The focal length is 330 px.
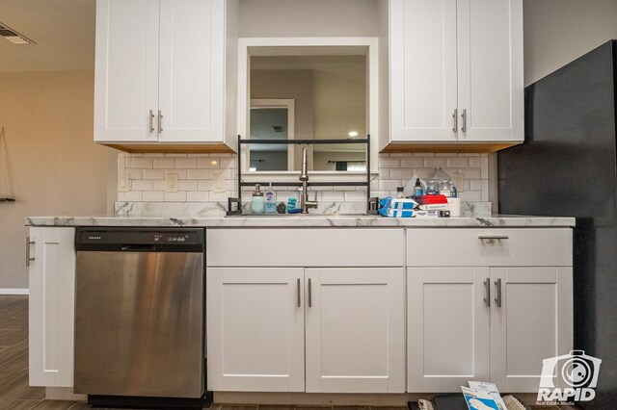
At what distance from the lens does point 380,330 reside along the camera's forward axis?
153 cm

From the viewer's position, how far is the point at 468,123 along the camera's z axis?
188 centimetres

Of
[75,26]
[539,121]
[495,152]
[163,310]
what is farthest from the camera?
[75,26]

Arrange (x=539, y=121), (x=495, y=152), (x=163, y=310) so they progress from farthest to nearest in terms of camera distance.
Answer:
(x=495, y=152) → (x=539, y=121) → (x=163, y=310)

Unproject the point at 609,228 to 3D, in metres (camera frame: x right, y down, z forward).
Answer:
(1.28, 0.10, 1.38)

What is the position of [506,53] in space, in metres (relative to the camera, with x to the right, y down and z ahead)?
(1.13, -0.87, 1.87)

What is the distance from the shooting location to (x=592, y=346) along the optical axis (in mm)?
1469

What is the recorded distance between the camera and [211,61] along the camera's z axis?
6.16ft

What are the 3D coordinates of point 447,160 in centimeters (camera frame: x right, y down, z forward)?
(94, -30, 220)

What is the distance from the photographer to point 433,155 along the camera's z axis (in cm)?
220

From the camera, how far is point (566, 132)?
1.60 meters

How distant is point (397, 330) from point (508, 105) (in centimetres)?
142

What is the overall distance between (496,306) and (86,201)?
4.09 m

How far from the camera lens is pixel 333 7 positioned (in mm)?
2246

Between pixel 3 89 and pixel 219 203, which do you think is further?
pixel 3 89

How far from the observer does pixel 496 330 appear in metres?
1.51

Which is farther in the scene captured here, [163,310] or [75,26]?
[75,26]

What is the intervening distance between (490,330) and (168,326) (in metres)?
1.49

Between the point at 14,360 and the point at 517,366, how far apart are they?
115 inches

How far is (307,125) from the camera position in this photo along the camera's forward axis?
233 cm

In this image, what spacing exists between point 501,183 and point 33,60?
4.59 m

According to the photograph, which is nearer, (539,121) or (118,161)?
(539,121)

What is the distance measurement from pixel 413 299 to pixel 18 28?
379cm
